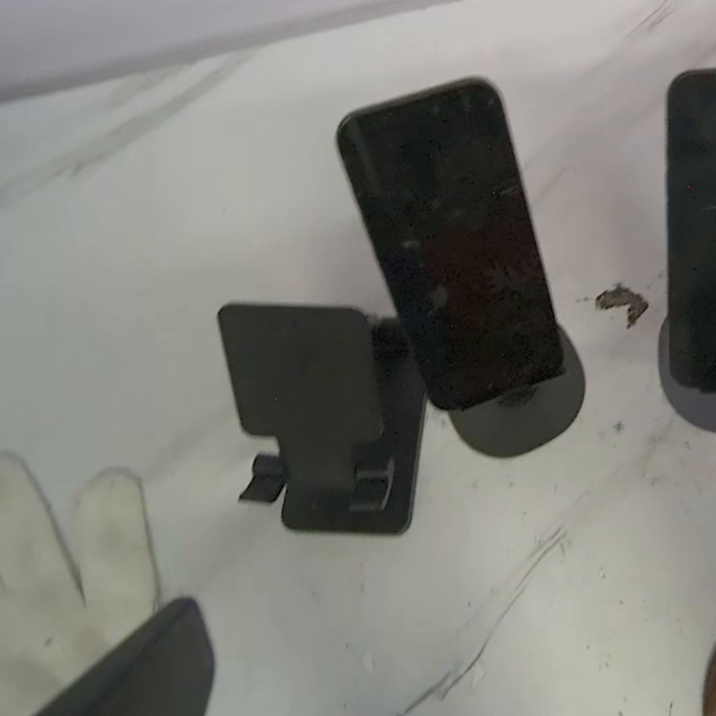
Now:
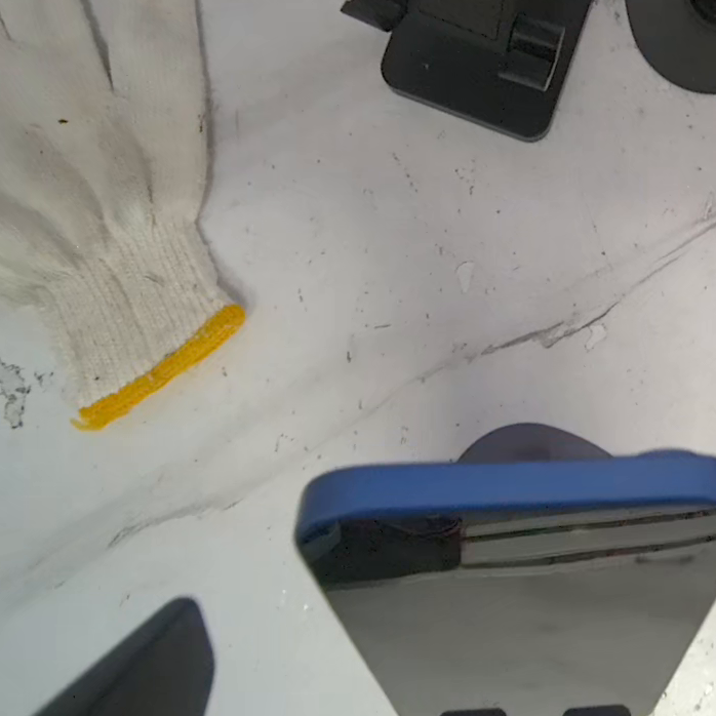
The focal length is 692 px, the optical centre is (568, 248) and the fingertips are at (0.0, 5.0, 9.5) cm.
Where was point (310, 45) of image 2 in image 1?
[230, 517]
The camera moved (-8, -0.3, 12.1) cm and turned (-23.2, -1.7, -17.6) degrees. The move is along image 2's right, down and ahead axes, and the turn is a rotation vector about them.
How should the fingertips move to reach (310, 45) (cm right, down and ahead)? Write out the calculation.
Same point in image 1: (230, 517)
Lens distortion: small, but non-square pixels can throw off triangulation
Depth by eye ≈ 27.7 cm
Right of the camera ≈ -10.3 cm
Down from the camera ≈ -7.6 cm
Offset = (right, down, depth) − fingertips = (-10.3, -7.6, 27.7) − (0.0, 5.0, 9.5) = (-10.3, -12.6, 18.2) cm
Between the fingers? no
